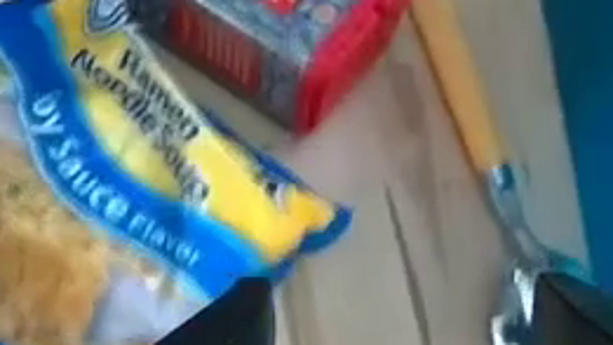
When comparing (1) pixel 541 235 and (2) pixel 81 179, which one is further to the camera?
(1) pixel 541 235

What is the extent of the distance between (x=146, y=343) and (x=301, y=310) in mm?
58

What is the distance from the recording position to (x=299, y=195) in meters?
0.24

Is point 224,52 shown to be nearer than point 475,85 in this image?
Yes

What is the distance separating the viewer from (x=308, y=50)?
0.24 m

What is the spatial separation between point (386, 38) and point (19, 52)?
129mm

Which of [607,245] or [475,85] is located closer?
[607,245]

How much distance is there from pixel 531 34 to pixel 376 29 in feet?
0.29

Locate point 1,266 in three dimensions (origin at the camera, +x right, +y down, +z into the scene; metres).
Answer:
(-0.088, 0.027, 0.224)

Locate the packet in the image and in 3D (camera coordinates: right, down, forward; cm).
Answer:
[59, 205], at (-7.2, 1.0, 22.8)

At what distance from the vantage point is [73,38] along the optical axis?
9.96 inches

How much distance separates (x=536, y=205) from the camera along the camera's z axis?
283 millimetres

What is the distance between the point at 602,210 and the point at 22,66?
0.20 meters

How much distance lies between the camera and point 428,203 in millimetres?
278

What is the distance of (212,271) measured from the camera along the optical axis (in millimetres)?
224

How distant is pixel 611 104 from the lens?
255 mm

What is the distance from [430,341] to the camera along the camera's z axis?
255 millimetres

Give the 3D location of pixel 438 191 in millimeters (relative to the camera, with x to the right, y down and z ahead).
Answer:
(49, 7, 281)
